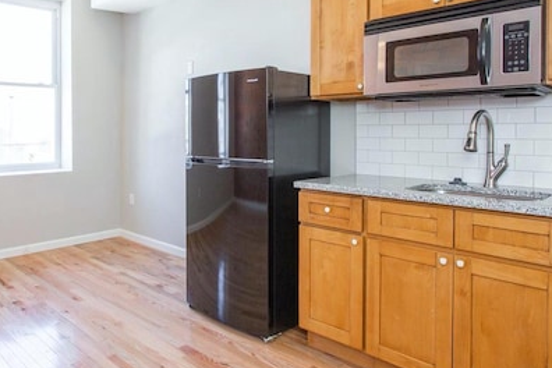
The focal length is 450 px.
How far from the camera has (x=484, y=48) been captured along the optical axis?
2057mm

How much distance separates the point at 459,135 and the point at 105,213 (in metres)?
3.67

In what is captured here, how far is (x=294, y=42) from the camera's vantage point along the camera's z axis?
10.4ft

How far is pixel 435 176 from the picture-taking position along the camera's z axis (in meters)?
2.65

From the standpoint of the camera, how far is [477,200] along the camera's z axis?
6.49 feet

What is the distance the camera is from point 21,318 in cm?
276

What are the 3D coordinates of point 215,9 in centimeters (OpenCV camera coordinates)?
(-52, -150, 370)

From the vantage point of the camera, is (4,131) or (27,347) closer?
(27,347)

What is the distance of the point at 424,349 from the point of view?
85.6 inches

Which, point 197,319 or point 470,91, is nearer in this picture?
point 470,91

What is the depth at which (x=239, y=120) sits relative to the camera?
2654 millimetres

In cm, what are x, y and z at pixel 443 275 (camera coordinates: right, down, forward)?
(71, 39, 209)

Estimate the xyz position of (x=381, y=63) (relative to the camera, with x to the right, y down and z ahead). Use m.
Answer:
(0.53, -0.62, 2.36)

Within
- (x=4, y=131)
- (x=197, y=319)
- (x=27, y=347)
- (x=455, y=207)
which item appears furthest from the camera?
(x=4, y=131)

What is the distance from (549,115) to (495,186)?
406mm

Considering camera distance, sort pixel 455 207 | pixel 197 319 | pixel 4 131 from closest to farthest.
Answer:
pixel 455 207, pixel 197 319, pixel 4 131

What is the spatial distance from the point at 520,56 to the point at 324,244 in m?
1.25

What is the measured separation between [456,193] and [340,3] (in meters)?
1.18

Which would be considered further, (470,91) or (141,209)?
(141,209)

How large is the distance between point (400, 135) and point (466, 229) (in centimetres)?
89

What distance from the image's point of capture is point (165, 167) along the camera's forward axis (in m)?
4.35

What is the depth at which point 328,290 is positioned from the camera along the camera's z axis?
2.49 meters

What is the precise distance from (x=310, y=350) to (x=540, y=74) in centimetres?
175
